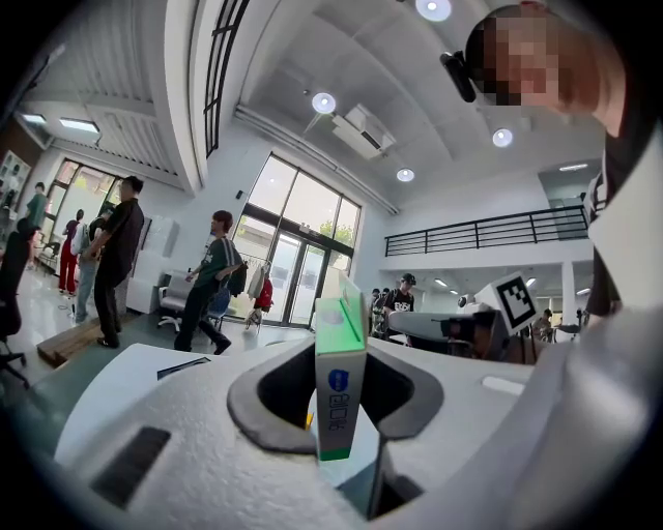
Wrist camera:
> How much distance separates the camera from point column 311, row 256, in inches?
177.1 inches
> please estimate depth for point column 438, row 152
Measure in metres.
3.687 metres
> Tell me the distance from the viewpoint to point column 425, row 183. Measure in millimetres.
4811 millimetres
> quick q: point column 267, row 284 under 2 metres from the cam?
No
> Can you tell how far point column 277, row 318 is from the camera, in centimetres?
382.1 centimetres
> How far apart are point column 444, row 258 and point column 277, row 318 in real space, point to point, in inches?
192.7 inches
